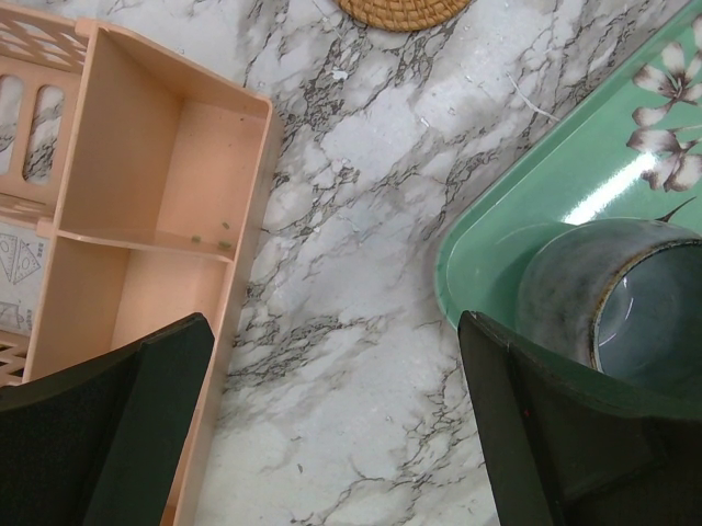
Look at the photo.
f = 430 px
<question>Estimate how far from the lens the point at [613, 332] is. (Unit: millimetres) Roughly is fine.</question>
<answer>Roughly 250 mm.</answer>
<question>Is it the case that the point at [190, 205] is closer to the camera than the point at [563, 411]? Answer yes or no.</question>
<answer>No</answer>
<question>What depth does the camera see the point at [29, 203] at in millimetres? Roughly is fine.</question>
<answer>Maybe 239 mm.</answer>
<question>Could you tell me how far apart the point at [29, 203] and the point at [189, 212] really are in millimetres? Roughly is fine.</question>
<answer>About 86 mm apart.</answer>
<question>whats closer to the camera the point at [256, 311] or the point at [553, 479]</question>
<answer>The point at [553, 479] is closer to the camera.</answer>
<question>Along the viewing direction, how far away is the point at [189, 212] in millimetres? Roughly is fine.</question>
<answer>Roughly 255 mm.</answer>
